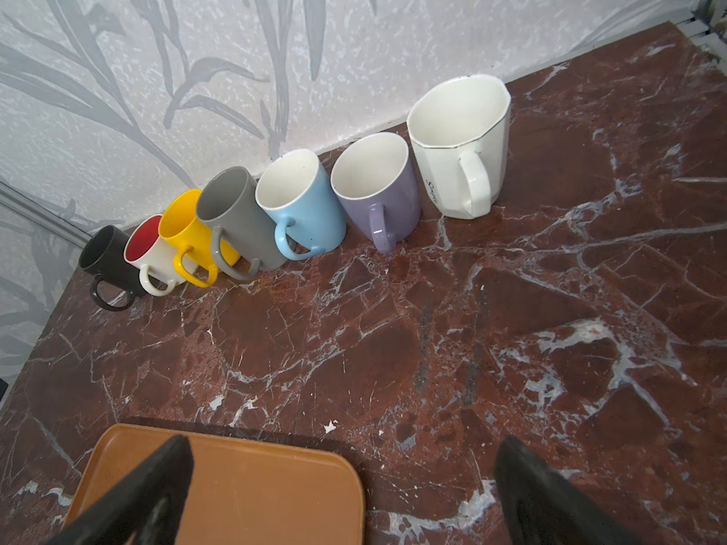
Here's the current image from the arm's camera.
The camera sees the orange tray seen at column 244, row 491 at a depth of 29.1 centimeters.
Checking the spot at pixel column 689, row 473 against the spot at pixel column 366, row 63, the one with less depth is the spot at pixel column 689, row 473.
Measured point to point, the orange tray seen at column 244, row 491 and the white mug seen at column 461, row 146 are 35.6 centimeters apart.
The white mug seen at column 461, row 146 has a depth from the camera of 25.4 centimeters.
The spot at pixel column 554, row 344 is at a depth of 26.6 centimeters.
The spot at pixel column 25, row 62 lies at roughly 42.6 centimeters from the camera.
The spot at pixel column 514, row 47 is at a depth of 43.8 centimeters.
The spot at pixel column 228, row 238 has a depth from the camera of 35.9 centimeters.
